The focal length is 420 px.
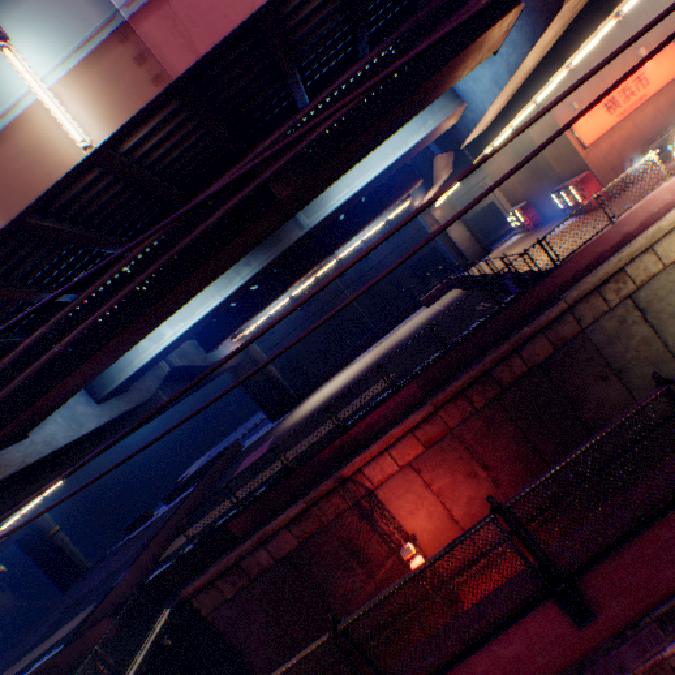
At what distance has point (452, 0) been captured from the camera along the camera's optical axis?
9073mm

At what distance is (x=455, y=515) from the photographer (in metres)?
15.9

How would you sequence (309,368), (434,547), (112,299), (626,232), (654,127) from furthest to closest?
(309,368) > (654,127) > (434,547) > (626,232) > (112,299)

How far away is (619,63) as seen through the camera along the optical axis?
2054cm

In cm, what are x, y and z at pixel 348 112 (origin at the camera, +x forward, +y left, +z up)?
(926, -28, 510)

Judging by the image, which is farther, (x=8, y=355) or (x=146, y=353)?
(x=146, y=353)

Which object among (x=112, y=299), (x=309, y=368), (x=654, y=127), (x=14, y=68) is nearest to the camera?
(x=14, y=68)

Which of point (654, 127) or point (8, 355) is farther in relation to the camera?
point (654, 127)

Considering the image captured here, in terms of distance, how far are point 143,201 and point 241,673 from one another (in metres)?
18.1

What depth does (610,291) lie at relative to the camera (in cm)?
1435

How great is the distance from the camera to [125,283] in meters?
10.5

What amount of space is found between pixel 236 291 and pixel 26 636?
34712 mm

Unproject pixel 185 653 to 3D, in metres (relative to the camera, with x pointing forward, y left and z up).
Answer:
(17.37, 5.87, -12.39)

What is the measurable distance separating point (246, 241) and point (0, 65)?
549 centimetres

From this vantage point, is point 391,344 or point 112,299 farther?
point 391,344

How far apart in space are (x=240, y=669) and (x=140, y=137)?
19.3 metres

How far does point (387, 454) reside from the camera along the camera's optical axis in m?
15.7

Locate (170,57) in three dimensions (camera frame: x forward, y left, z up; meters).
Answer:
(6.41, 2.54, 4.29)

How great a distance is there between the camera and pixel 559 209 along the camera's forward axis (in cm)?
2675

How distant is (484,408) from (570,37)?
11.7 metres

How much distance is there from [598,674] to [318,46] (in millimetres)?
10987

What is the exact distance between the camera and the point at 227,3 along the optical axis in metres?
6.24

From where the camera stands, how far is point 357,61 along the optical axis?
364 inches
